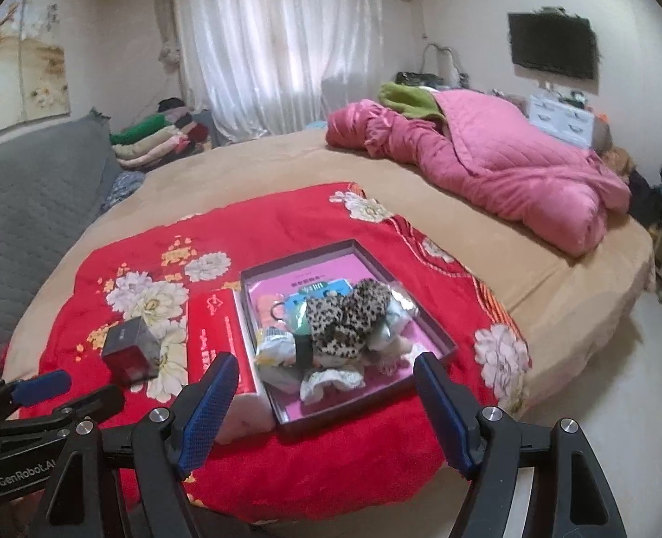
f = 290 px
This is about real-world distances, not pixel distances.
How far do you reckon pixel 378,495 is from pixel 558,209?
0.619 m.
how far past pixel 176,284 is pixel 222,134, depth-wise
1.894 m.
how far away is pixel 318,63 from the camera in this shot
2.398 m.
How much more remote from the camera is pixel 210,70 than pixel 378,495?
1.822 m.
